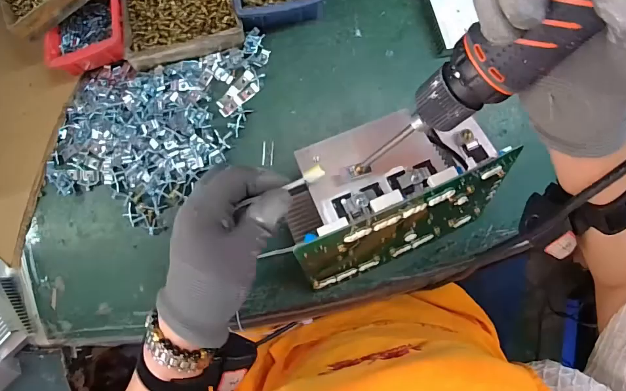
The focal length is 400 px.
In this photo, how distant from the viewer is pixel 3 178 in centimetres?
45.7

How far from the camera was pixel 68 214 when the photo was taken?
40.7 centimetres

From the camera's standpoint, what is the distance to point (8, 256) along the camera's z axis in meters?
0.392

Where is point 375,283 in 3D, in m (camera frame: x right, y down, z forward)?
(0.066, 0.094, 0.418)

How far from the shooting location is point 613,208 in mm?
212

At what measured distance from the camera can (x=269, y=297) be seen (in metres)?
0.417

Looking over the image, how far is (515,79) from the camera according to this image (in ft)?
0.554

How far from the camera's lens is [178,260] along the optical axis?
27.5 cm

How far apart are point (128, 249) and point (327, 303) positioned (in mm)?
221

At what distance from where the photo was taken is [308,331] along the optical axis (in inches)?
19.14

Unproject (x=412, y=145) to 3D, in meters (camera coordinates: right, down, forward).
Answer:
(0.081, -0.039, 0.318)

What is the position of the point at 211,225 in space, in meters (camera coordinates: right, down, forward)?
(-0.069, 0.022, 0.272)

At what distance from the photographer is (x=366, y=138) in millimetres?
327
